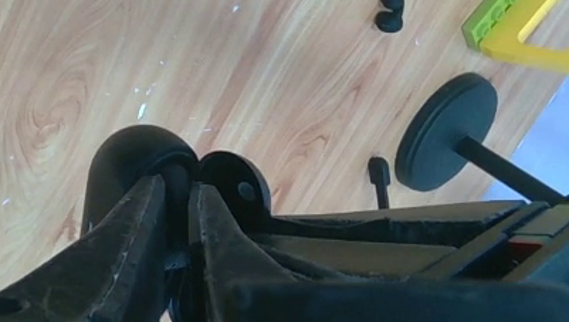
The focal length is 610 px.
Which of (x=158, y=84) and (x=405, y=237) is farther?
(x=158, y=84)

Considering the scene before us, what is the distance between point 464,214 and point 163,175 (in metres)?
0.07

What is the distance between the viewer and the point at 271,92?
14.24 inches

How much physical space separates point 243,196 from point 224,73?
174 millimetres

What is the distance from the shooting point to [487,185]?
67.9cm

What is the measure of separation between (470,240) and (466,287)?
87 millimetres

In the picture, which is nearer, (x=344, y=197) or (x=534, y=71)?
(x=344, y=197)

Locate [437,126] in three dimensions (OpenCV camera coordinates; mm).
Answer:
(118, -28, 498)

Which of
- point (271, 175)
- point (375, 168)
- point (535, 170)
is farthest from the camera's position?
point (535, 170)

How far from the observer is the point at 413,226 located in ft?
0.47

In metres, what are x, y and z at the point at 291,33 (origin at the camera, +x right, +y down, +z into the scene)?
(0.003, -0.072, 0.344)

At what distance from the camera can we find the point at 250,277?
0.288 ft

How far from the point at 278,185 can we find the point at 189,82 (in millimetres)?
131

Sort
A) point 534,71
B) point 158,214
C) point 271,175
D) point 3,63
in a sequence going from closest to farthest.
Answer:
point 158,214 < point 3,63 < point 271,175 < point 534,71

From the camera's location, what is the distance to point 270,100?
36.5 cm

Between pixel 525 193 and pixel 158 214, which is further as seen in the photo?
pixel 525 193

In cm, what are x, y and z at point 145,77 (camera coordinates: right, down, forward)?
(-6.9, -4.1, 29.1)

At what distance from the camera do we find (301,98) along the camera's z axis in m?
0.39

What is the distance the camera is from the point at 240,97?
1.134 ft

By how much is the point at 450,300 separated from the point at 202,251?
6.4 cm

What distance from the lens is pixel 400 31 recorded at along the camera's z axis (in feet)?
1.37

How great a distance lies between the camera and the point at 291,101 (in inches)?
14.93

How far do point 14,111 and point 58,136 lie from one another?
0.03 meters
